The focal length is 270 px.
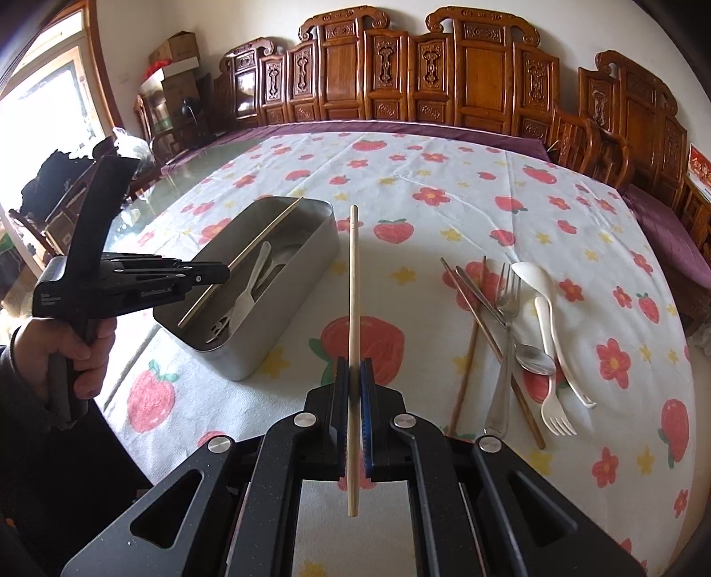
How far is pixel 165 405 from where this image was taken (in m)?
0.210

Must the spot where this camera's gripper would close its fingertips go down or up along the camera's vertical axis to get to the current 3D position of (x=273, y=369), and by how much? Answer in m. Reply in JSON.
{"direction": "down", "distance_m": 0.026}

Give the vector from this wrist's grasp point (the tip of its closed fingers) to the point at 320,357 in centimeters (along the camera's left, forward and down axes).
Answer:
(3.0, 10.3, 1.4)

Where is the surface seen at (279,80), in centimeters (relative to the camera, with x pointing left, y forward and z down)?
(44.1, 118.5, -129.7)

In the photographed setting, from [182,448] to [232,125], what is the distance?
2008mm

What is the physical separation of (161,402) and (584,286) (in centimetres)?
48.6

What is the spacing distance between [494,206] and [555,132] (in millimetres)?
919

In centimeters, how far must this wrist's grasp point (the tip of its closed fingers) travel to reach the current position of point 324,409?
4.3

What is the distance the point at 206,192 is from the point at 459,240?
1.747ft

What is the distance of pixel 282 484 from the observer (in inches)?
2.12

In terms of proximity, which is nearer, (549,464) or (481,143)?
(549,464)

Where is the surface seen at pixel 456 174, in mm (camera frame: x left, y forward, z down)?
(-182, 427, -222)

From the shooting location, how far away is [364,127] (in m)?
1.025

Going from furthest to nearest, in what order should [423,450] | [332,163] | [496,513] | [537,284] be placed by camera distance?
[332,163]
[537,284]
[423,450]
[496,513]

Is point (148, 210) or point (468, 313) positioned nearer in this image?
point (468, 313)

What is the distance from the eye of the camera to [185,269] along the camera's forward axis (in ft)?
0.604

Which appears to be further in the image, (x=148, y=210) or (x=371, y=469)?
(x=148, y=210)

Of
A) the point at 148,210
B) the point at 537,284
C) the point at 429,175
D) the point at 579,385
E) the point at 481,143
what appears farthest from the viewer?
the point at 481,143

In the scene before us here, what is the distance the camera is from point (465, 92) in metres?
0.882

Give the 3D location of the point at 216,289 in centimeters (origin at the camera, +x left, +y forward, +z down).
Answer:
(16.6, 30.1, -1.3)

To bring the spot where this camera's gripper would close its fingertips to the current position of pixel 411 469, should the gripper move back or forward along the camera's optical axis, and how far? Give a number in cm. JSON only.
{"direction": "back", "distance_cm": 6.2}

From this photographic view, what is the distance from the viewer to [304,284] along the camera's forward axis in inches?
10.49

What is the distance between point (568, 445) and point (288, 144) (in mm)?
826

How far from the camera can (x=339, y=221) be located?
360 millimetres

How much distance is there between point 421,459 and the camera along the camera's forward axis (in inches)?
2.47

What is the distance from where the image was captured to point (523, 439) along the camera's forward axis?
16.0cm

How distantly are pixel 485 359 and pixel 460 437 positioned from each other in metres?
0.071
